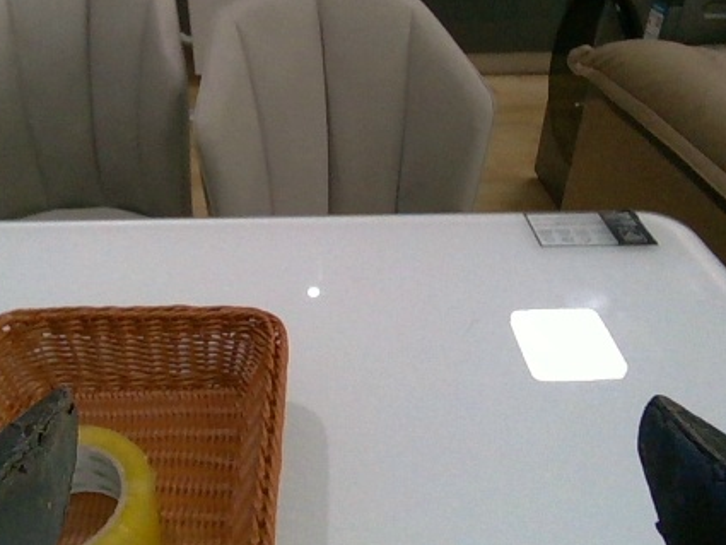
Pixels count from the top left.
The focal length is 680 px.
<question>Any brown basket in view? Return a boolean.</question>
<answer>True</answer>
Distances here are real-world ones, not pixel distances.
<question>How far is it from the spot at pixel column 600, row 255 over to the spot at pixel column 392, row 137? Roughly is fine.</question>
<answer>0.42 metres.</answer>
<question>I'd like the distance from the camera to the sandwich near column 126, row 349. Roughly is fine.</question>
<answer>Not in the image.</answer>
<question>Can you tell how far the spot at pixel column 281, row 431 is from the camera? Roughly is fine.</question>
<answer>0.44 metres.</answer>
